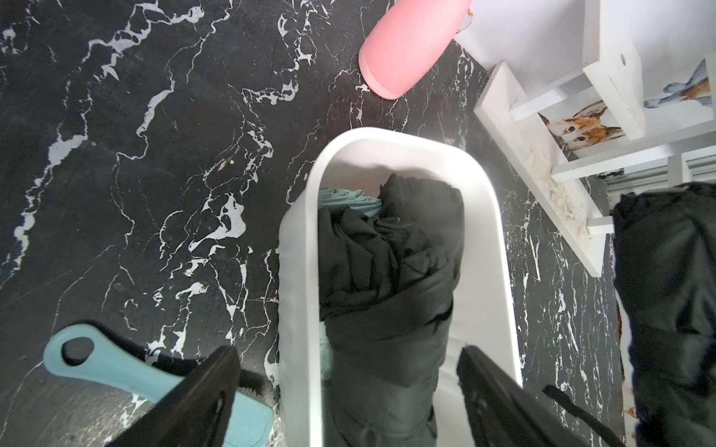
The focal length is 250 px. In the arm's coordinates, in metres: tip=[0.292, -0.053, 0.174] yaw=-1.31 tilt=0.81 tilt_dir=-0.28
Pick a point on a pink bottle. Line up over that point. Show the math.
Pink bottle: pixel (408, 39)
Going straight down, the gripper lands at: (323, 342)
Gap right in the image ~ 0.115 m
Gap up in the image ~ 0.260 m
Image right, in the arm's axes = (cos(yaw), sin(yaw)) = (cos(-1.31), sin(-1.31)) = (0.258, -0.966)
Image up, in the arm's axes = (-sin(yaw), cos(yaw)) = (0.966, 0.258)
Move = gap right * image right + gap up * image up = 0.115 * (0.258, -0.966) + 0.260 * (0.966, 0.258) = (0.281, -0.044) m
Goal = tip + move = (0.292, -0.053) + (0.281, -0.044) = (0.573, -0.097) m
Distance to move = sqrt(0.281**2 + (-0.044)**2) = 0.284 m
Lined up already (within 0.02 m)? 0.284 >= 0.02, so no
